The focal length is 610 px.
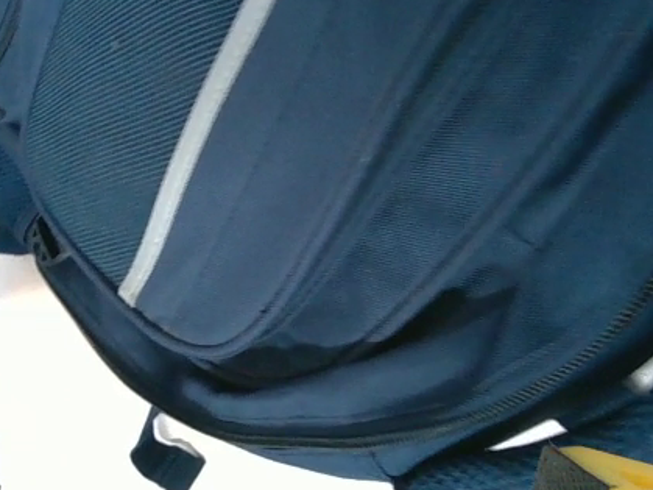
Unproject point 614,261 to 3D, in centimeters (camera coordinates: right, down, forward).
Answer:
(7.2, 0.4, 16.3)

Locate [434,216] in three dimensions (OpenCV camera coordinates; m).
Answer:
(0.030, -0.008, 0.180)

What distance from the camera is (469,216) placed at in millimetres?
174

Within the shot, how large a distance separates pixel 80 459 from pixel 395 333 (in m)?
0.314

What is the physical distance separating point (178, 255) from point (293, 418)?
2.91 inches

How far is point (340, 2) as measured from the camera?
17.8 centimetres

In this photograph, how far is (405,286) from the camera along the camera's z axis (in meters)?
0.192

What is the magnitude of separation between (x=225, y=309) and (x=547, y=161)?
0.119 metres

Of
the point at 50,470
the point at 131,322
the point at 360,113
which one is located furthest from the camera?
the point at 50,470

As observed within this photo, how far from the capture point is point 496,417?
18.0 centimetres

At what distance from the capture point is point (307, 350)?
219 mm

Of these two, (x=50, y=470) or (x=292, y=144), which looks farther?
(x=50, y=470)

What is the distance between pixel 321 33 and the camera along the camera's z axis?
0.599 feet

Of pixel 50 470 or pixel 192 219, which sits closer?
pixel 192 219

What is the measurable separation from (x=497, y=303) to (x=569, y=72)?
0.064m

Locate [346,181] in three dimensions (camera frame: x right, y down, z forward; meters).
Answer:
(0.006, -0.019, 0.189)

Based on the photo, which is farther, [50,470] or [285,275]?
[50,470]

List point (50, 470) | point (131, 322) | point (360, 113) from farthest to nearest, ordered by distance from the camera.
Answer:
point (50, 470) → point (131, 322) → point (360, 113)

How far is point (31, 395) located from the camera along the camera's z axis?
448 millimetres

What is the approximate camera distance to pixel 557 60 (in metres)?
0.159

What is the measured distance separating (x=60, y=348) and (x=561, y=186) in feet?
1.188

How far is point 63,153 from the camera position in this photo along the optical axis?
259mm
